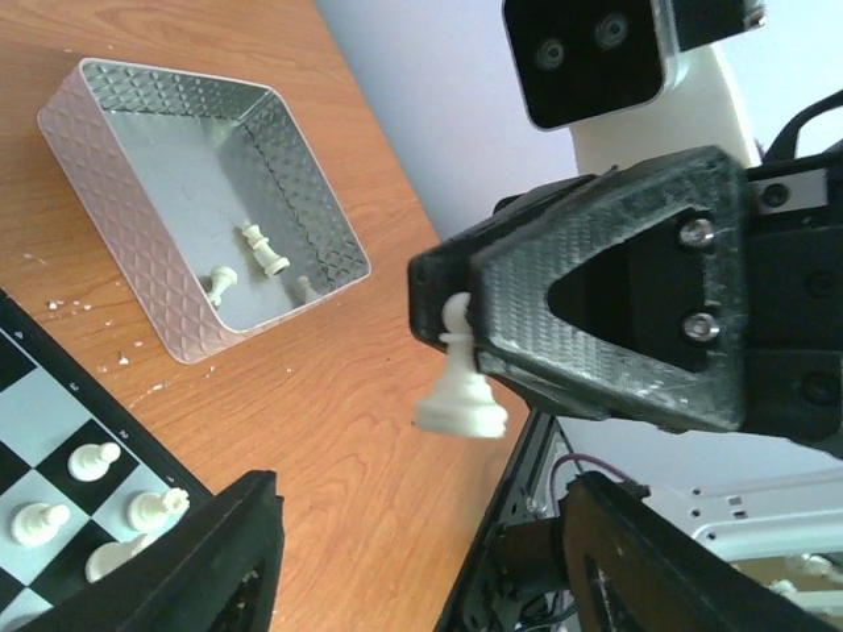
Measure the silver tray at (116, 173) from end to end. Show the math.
True size ≈ 18.6 cm
Opposite edges: (132, 63), (280, 321)
Size in the image = √((280 - 132)² + (321 - 63)²) = 297 px
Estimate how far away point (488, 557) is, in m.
0.464
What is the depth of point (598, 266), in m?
0.130
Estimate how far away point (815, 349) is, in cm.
11.2
